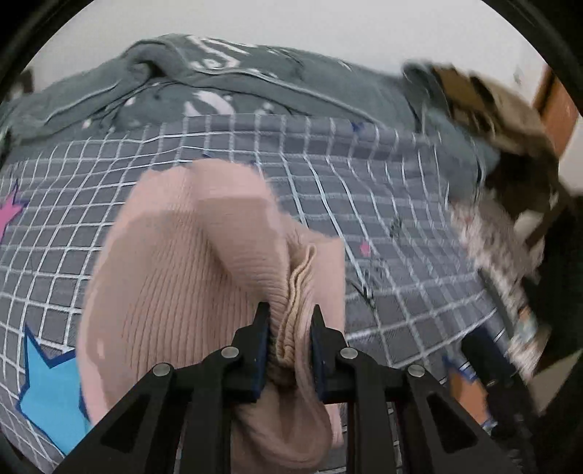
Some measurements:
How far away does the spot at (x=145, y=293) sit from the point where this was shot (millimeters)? Its depth is about 126 mm.
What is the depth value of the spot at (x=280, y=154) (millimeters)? Depth: 356 mm.
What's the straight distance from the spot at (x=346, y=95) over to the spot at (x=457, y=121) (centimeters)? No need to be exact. approx 28 cm
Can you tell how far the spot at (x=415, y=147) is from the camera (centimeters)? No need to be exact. Approximately 37 cm.
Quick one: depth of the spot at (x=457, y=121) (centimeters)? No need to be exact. About 34 cm from the camera.
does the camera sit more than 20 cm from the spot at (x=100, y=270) nope
